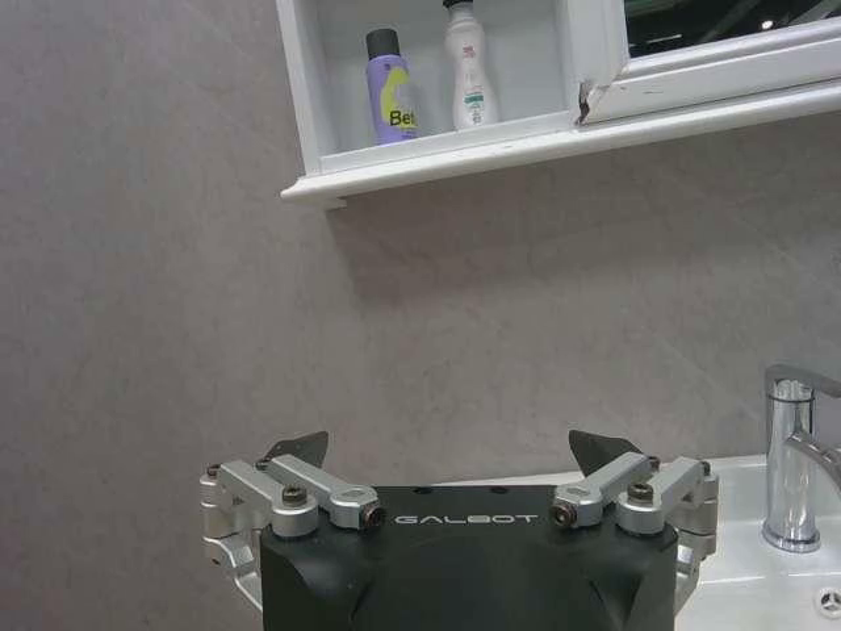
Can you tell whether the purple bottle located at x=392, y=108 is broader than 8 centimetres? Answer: no
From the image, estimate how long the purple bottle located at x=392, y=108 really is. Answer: approx. 11 centimetres
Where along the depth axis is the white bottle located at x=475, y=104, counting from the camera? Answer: approx. 54 centimetres
